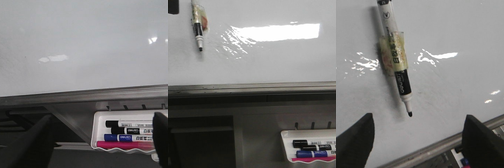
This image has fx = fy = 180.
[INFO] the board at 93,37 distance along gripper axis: 16.9 cm
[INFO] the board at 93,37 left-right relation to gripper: Left
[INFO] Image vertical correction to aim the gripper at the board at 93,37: Up
